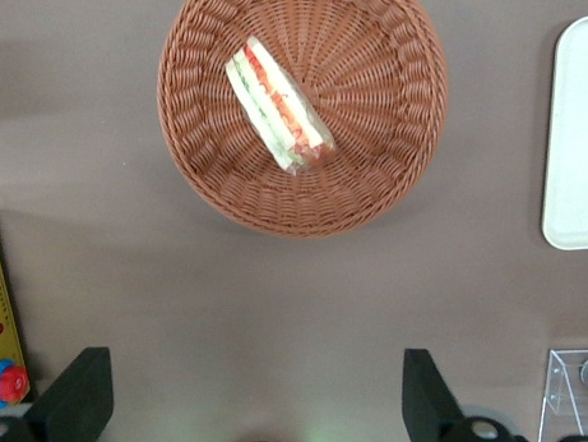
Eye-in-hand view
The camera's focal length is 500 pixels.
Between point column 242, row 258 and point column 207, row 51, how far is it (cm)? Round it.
About 25 centimetres.

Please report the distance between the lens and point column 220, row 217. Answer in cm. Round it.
Its depth is about 60 centimetres.

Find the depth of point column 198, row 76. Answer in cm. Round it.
That's 53 centimetres.

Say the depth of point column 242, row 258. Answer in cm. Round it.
About 62 centimetres.

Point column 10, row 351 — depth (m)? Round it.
Around 0.63 metres.

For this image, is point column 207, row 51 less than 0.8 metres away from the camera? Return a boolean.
True

